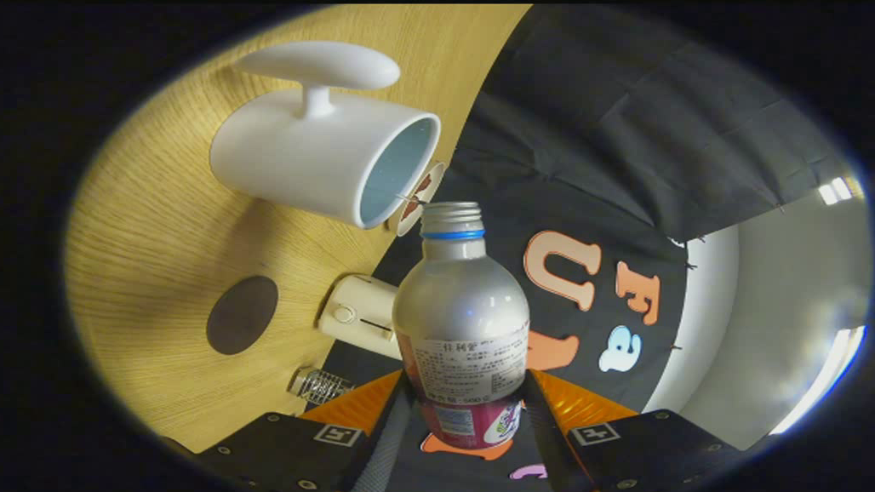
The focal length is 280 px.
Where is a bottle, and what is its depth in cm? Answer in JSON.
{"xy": [462, 304], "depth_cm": 10.4}
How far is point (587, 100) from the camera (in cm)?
50.3
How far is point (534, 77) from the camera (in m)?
0.493
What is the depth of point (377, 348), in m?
0.465
